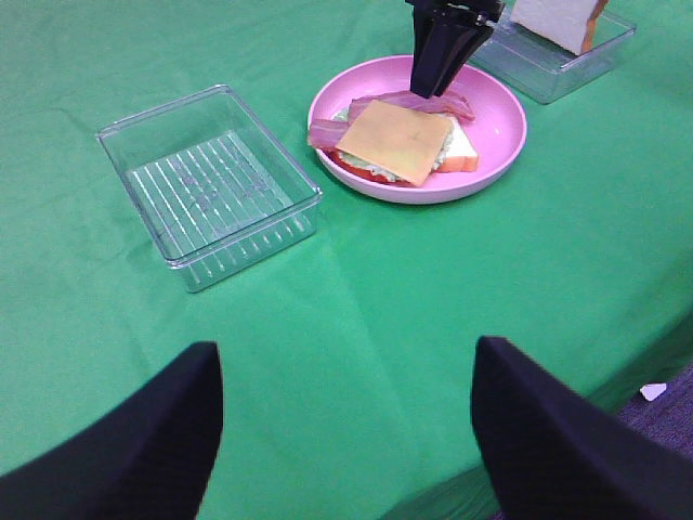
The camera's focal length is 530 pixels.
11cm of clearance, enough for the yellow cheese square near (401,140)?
Yep.
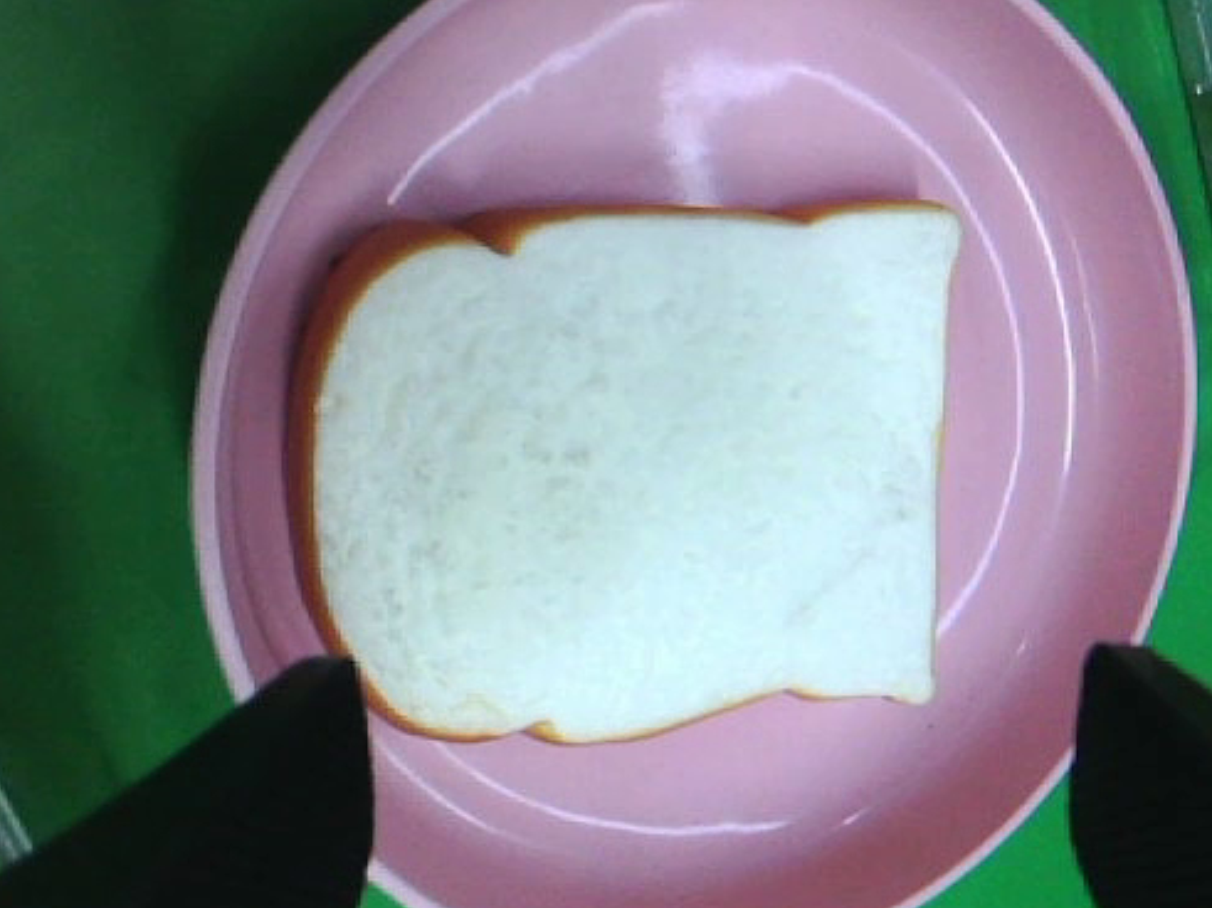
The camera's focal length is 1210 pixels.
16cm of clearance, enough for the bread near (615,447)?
Yep.
